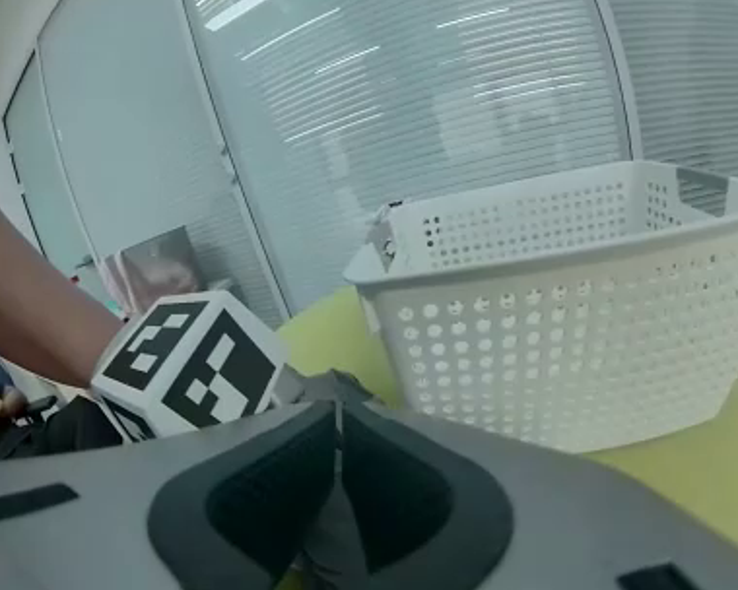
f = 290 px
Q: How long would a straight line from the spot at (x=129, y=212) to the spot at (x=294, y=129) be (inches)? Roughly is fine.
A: 35 in
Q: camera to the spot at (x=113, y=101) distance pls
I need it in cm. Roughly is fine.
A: 76 cm
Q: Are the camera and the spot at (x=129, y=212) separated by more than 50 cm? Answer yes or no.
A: yes
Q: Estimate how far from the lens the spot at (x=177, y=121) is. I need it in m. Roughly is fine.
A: 0.75 m
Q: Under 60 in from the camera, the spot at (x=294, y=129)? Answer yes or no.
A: yes
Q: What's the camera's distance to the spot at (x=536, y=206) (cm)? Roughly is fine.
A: 36 cm
